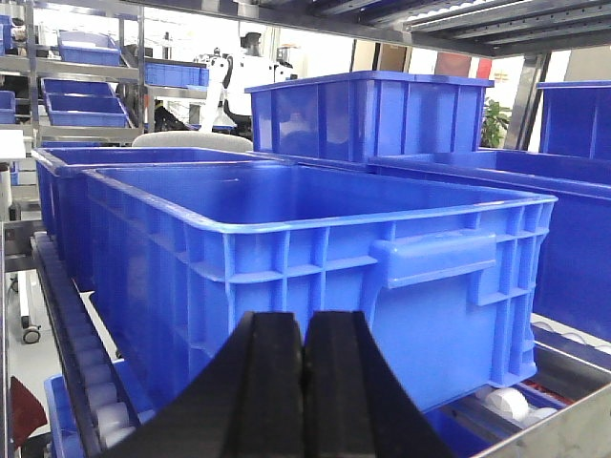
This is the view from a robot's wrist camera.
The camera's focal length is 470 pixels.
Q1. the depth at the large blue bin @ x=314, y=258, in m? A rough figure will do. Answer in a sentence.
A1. The large blue bin @ x=314, y=258 is at a depth of 0.28 m.

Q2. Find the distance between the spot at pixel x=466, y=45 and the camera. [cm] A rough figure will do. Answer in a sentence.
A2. The depth of the spot at pixel x=466, y=45 is 140 cm.

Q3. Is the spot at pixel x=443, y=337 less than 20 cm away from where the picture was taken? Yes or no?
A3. no

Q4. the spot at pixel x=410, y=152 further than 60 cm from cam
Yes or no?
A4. yes

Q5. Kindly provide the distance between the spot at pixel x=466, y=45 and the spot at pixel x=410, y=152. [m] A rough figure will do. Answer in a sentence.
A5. Measured in 3D, the distance from the spot at pixel x=466, y=45 to the spot at pixel x=410, y=152 is 0.71 m.

